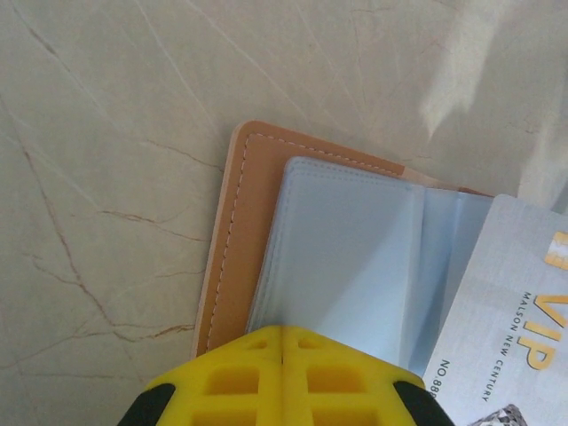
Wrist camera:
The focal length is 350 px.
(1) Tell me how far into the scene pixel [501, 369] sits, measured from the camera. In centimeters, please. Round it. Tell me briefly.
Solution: Somewhere near 11 cm.
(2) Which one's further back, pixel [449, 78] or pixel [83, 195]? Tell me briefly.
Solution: Farther: pixel [449, 78]
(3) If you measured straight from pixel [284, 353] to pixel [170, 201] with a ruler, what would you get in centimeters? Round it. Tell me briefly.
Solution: roughly 4 cm
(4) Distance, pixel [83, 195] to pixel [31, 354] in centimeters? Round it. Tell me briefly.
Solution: Approximately 3 cm.
